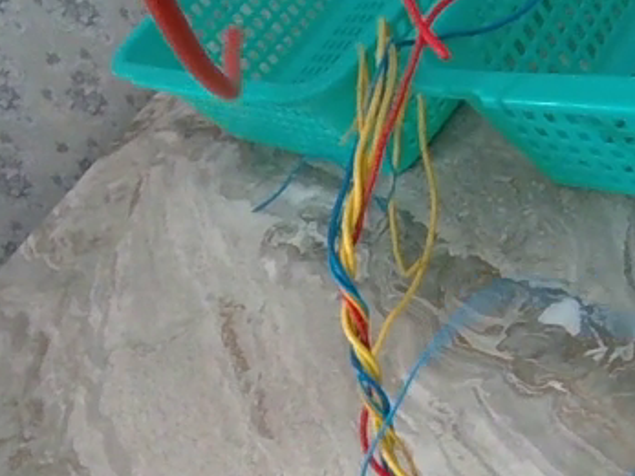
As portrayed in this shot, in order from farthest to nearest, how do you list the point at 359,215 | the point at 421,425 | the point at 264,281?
the point at 264,281, the point at 421,425, the point at 359,215

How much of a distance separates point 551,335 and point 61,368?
35.9 centimetres

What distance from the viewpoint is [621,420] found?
0.281m

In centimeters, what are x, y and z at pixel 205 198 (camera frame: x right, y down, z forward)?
(-8.6, -2.9, 56.3)

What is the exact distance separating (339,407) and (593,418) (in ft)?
0.425

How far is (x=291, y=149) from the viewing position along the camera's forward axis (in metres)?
0.517

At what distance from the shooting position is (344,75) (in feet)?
1.177

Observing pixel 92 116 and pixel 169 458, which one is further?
pixel 92 116

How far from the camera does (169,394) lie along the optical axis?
1.448ft

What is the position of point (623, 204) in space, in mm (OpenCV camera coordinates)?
(151, -17, 350)

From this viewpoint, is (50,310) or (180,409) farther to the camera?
(50,310)

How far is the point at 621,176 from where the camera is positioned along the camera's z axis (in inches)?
12.91

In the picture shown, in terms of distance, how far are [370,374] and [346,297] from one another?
32 mm

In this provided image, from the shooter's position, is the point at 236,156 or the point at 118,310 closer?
the point at 118,310

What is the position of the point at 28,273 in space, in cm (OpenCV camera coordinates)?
(-25.7, 3.3, 64.5)

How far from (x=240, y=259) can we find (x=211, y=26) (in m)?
0.200

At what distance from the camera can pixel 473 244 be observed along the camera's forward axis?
15.22 inches

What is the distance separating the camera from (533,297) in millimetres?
343

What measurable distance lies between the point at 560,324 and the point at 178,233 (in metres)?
0.319

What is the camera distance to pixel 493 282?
362mm

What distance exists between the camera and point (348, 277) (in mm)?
281

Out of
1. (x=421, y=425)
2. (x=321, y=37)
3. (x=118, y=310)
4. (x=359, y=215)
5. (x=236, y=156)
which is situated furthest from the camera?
(x=321, y=37)

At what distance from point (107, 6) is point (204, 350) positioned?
452 mm
